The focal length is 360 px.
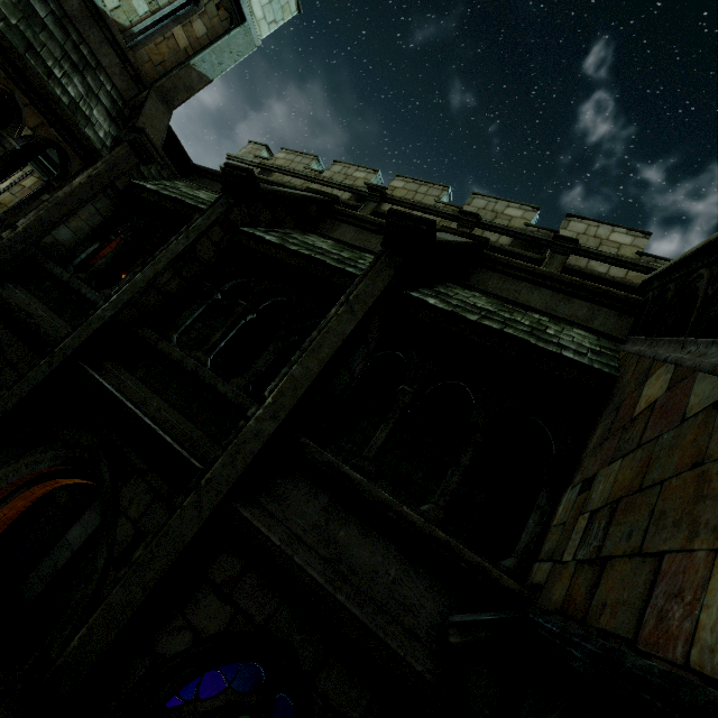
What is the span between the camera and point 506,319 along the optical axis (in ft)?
16.3

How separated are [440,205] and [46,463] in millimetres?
11948

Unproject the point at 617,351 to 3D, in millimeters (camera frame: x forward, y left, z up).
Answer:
(4754, -3424, 97)

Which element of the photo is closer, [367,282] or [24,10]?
[367,282]

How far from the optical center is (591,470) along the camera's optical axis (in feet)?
10.2

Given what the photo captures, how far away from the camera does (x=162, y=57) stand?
880 centimetres

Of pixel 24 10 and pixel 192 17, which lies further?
pixel 192 17

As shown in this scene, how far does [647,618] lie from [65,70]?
1077 cm

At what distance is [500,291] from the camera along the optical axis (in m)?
6.30

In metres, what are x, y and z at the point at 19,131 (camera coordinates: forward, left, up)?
(6.55, 6.19, 4.14)

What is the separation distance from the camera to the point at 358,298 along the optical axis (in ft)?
15.4

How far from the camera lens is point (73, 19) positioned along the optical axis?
23.9 ft

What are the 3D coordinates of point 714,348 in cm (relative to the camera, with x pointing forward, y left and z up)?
(223, -221, 7)

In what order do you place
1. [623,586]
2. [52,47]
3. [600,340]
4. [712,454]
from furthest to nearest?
[52,47]
[600,340]
[623,586]
[712,454]

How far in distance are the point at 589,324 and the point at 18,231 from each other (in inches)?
408

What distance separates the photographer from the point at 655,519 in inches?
64.8

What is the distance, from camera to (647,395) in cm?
265

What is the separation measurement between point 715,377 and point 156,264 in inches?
266

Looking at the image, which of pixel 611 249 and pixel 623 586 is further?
pixel 611 249

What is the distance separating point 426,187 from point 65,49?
9864mm

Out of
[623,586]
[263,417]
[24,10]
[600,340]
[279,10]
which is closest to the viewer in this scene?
[623,586]

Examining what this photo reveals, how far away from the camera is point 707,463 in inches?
57.9

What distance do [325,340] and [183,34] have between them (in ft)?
32.5
